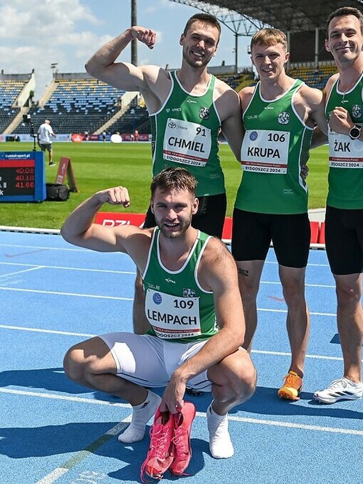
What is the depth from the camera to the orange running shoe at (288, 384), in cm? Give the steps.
Edge pixels: (297, 373), (284, 400)
Physical size parallel to the image plane ≈ 19.6 cm
Size in pixels = √((297 - 284)² + (400 - 373)²) = 30 px
Focal length ≈ 670 px
Distance = focal length × physical size / size in pixels = 670 × 19.6 / 30 = 437.7 cm
